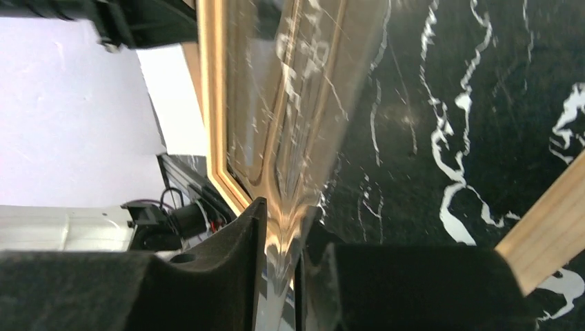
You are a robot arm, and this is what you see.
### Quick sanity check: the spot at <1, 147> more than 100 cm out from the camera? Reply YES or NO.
NO

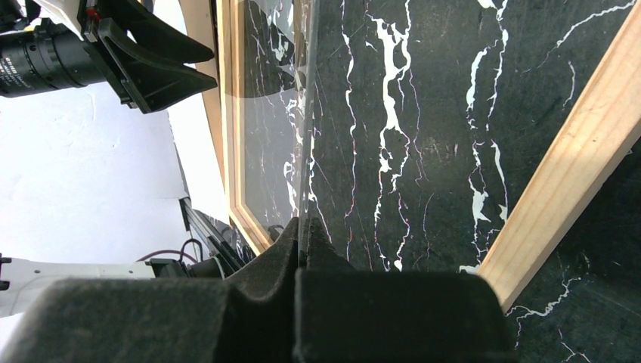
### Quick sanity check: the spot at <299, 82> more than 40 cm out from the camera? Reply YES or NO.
NO

